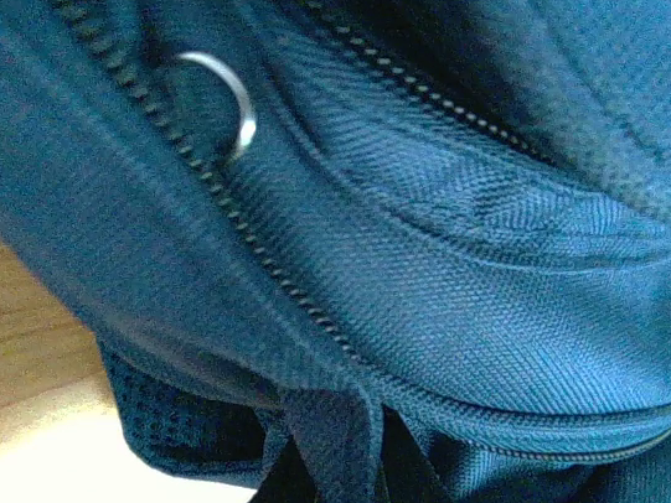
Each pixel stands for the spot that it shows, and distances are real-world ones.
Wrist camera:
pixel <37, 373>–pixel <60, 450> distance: 20 mm
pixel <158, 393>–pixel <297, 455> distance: 59 mm
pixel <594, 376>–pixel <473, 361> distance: 27 mm
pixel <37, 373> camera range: 114 mm
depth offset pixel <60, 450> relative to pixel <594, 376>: 25 mm
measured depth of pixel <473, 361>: 85 mm
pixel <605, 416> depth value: 93 mm
